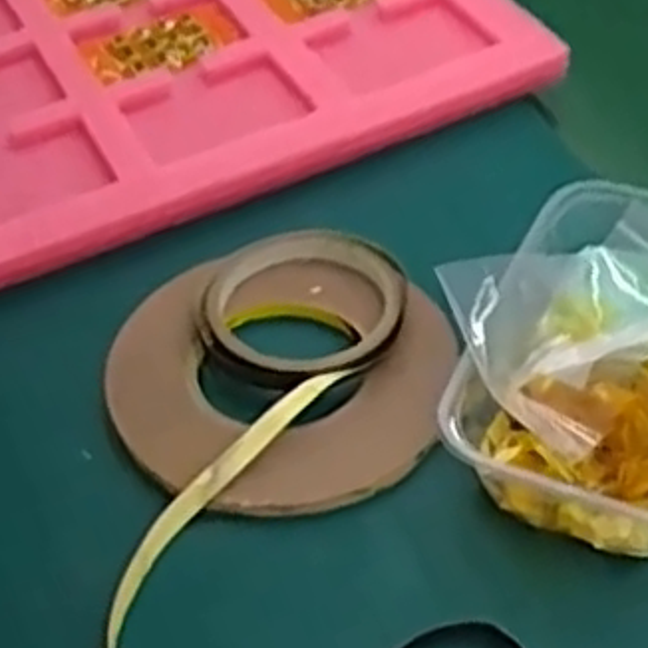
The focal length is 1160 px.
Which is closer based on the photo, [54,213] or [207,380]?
[207,380]

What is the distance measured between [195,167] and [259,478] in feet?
0.660

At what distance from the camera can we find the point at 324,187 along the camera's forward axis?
2.052 ft

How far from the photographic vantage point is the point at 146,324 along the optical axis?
540 millimetres

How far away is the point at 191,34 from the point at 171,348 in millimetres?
258

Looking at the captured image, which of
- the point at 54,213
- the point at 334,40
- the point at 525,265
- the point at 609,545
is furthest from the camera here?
the point at 334,40

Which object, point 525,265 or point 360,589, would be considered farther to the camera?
point 525,265

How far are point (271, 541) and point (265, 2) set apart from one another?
1.320 feet

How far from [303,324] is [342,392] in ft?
0.189

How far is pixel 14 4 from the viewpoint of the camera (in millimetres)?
761

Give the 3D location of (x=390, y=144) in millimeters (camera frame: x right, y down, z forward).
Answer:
(36, -97, 632)

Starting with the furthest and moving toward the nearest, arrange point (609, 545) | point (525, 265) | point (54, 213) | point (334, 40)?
point (334, 40), point (54, 213), point (525, 265), point (609, 545)

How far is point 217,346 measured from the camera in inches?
20.83

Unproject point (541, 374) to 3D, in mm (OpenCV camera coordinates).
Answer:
(87, 21, 473)

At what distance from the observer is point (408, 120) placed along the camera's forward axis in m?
0.630

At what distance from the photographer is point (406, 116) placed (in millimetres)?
630

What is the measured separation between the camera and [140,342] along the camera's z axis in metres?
0.532

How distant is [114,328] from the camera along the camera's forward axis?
0.545 m

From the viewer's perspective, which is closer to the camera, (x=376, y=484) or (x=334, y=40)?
(x=376, y=484)

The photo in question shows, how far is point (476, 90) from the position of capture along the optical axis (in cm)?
63.7

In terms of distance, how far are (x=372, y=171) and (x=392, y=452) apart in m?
0.208

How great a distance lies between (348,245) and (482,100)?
0.141 meters

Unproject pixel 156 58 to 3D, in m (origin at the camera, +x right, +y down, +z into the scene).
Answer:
(-0.102, -0.160, 0.704)
